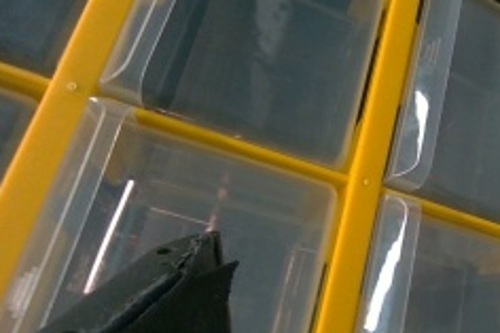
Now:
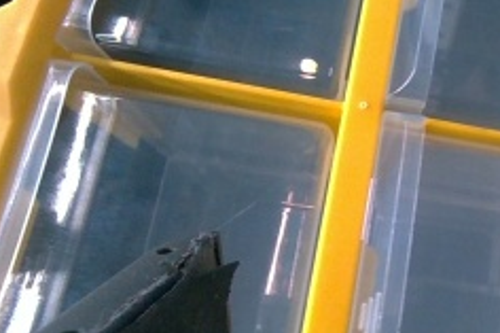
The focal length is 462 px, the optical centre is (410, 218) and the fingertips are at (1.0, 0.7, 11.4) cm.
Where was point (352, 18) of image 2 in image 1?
[82, 2]
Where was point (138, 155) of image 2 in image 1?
out of view
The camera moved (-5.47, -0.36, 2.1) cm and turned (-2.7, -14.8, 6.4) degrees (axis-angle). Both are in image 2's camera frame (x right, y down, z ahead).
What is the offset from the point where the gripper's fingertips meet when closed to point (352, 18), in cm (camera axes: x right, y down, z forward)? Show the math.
Match in image 1: (82, 2)
Lens distortion: small
Without the rotation = (82, 2) rotated by (2.7, 14.8, -6.4) degrees = (213, 34)
Parallax in x = 213 - 352 = -139 px
Pixels from centre = 213 - 410 = -197 px
Depth = (focal length * move right - pixels from centre * move ahead) / parallax = (462 * (-5.47) - (-197) * 2.1) / (-139) = (-2527.14 - (-413.7)) / (-139) = -2113.44 / (-139) = 15.2 cm
Right of the camera = (x - centre x) * depth / focal length = (352 - 410) * 15.2 / 462 = -1.9 cm
Down from the camera = (y - centre y) * depth / focal length = (18 - 218) * 15.2 / 462 = -6.6 cm
From the fingertips = (right, down, depth) - fingertips = (-1.9, -6.6, 15.2) - (1.0, 0.7, 11.4) = (-2.9, -7.3, 3.8) cm
Is that point where the fingertips would close? no
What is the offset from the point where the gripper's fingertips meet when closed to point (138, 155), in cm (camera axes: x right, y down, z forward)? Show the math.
Match in image 1: out of view, so can't triangulate
Estimated depth ≈ 13.8 cm
Right of the camera = (x - centre x) * depth / focal length = (138 - 410) * 13.8 / 462 = -8.1 cm
Down from the camera = (y - centre y) * depth / focal length = (155 - 218) * 13.8 / 462 = -1.9 cm
From the fingertips = (right, down, depth) - fingertips = (-8.1, -1.9, 13.8) - (1.0, 0.7, 11.4) = (-9.1, -2.6, 2.4) cm
Is that point where the fingertips would close? no
